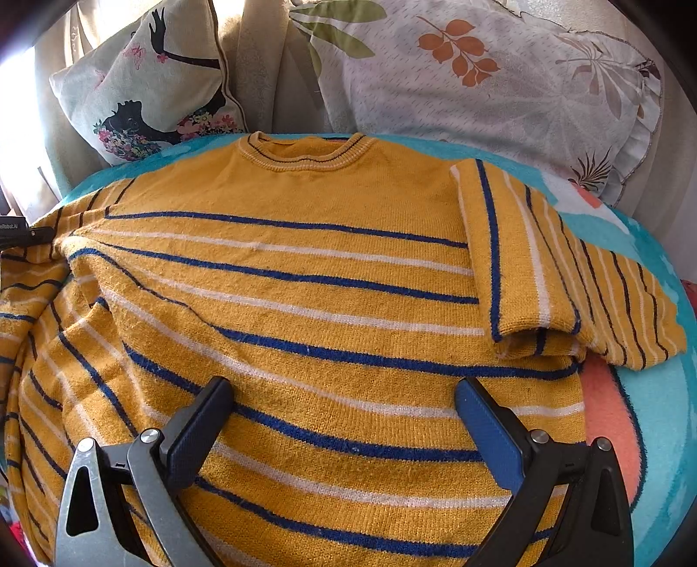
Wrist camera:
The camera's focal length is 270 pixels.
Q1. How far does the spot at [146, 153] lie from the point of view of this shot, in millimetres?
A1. 292 mm.

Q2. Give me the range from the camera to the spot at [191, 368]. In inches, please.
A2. 3.9 in.

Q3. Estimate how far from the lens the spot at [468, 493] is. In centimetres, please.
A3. 7.2 cm.

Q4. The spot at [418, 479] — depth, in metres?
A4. 0.078 m.

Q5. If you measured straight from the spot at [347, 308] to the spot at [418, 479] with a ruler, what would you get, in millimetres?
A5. 79 mm.

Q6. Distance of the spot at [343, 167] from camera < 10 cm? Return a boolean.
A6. False

